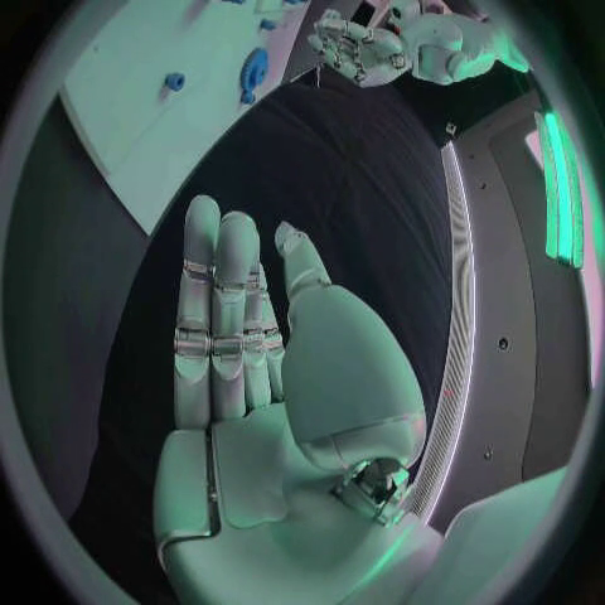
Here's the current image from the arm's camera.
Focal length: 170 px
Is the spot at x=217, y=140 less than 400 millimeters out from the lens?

Yep.

